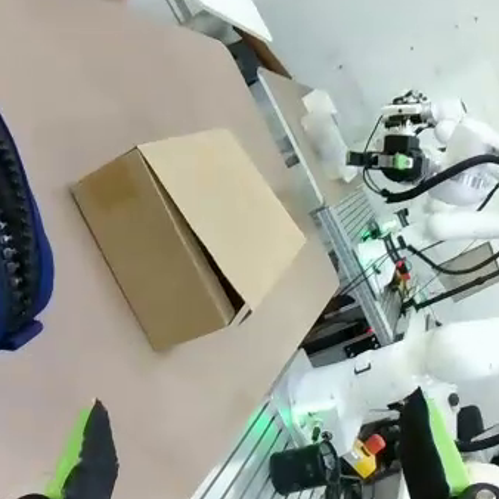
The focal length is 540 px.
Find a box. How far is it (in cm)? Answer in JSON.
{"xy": [197, 236], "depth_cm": 48.0}
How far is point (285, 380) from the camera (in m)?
1.045
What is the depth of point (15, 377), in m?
0.360
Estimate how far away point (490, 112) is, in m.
2.945
